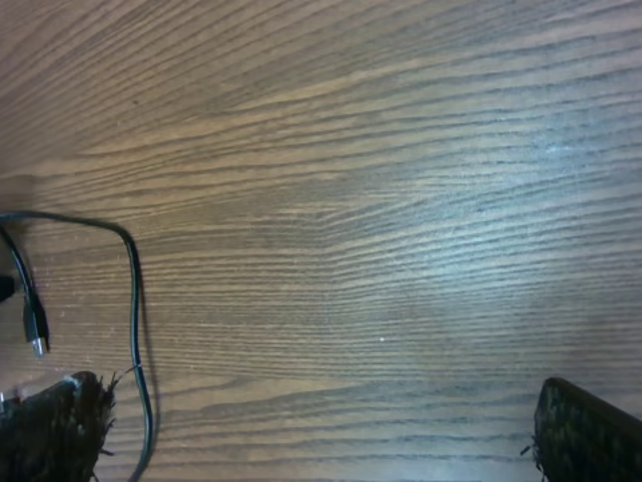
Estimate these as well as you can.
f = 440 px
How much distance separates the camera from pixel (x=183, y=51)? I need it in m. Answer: 0.286 m
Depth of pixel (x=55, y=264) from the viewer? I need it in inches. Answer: 13.2 in
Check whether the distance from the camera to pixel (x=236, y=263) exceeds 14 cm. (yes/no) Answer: Yes
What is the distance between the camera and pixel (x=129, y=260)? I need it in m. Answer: 0.301 m
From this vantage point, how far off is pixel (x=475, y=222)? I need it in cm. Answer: 20.3 cm
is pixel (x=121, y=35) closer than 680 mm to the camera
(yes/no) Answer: Yes
